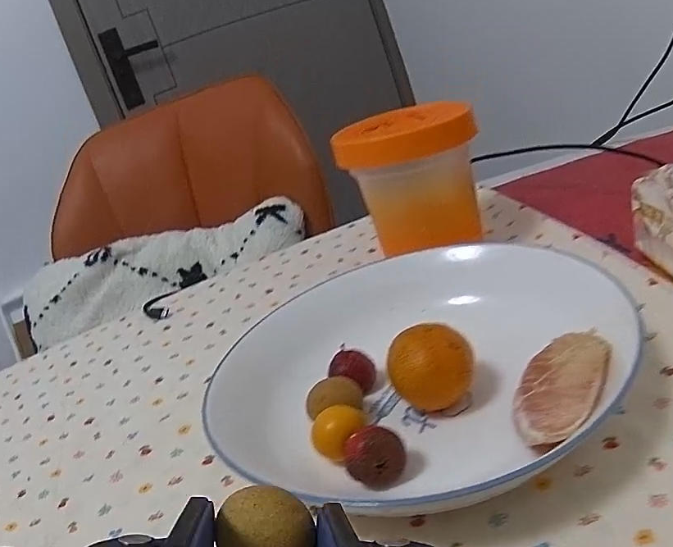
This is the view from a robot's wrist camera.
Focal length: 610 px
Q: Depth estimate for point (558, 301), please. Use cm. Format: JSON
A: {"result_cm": 29.6}
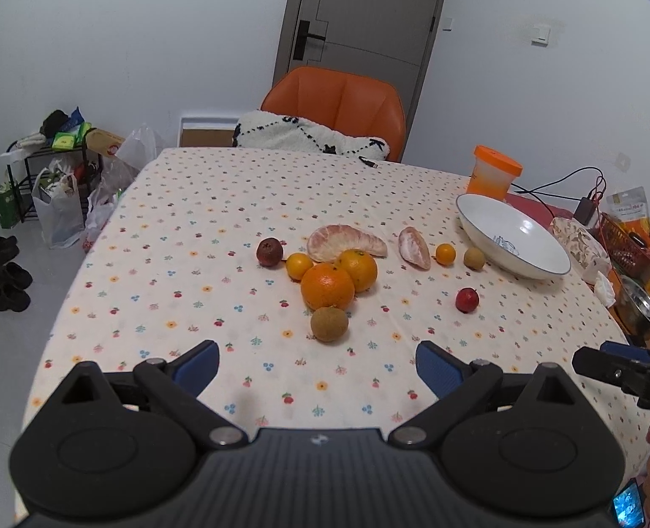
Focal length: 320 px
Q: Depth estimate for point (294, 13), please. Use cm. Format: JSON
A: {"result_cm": 122.3}
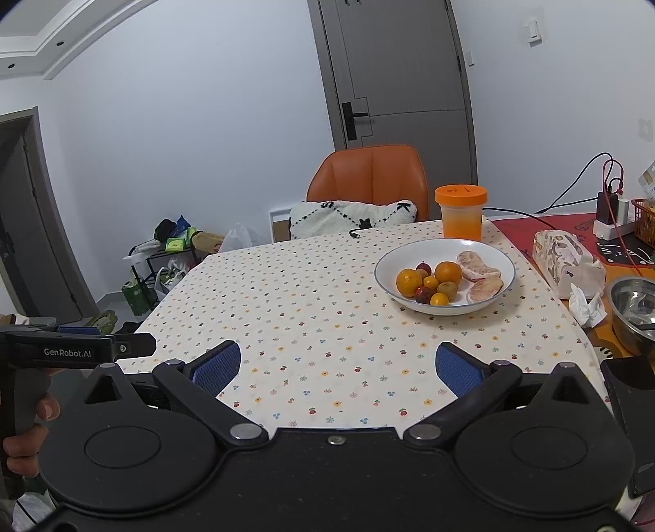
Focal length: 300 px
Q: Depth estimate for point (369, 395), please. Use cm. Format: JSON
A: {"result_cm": 28.5}
